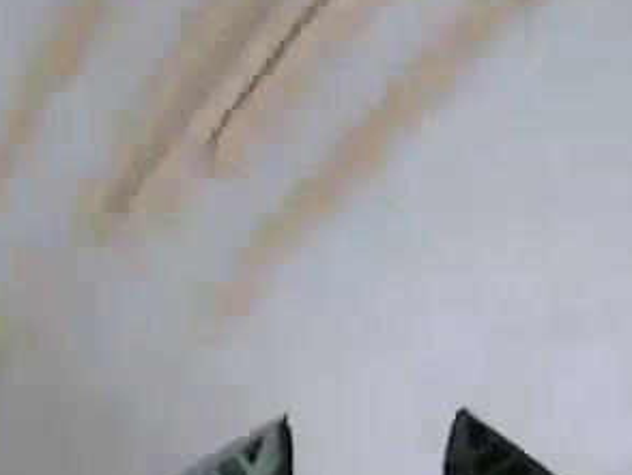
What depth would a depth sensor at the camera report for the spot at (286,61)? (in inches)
7 inches

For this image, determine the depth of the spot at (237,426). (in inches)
8 inches

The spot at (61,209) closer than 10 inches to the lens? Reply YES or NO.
YES

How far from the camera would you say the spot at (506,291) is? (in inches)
8 inches

